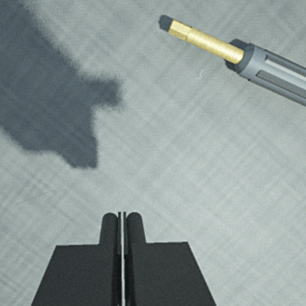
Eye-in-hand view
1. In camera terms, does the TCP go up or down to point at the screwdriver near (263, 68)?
Up.
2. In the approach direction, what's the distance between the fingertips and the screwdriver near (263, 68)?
About 1.4 inches.
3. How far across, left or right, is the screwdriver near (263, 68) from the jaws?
Right by 2.8 inches.
